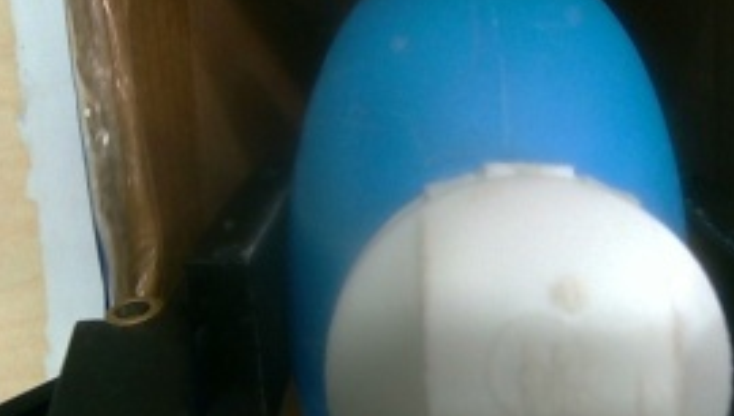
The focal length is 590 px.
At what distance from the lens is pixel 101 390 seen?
0.204ft

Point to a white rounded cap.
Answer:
(490, 248)

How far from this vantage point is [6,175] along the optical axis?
0.805 ft

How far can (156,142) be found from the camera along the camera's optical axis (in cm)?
8.5

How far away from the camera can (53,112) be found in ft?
0.784

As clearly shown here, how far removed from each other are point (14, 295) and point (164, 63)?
0.205 m

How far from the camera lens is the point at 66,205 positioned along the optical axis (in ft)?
0.798

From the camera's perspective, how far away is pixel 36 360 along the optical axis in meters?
0.253

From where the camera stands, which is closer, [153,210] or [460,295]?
[460,295]

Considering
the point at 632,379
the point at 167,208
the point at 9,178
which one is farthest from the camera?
the point at 9,178

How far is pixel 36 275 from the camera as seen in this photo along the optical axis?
24.9 centimetres

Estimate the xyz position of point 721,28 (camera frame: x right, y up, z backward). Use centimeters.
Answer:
(5.9, 3.0, -9.2)

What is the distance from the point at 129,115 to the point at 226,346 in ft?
0.106

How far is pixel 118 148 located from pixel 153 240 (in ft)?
0.051

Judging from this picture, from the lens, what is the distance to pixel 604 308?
55mm

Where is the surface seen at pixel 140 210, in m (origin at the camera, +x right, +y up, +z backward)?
(-0.030, 0.000, -0.081)

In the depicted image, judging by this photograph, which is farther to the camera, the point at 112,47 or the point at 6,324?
the point at 6,324

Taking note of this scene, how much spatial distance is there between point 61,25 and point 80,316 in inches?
4.57
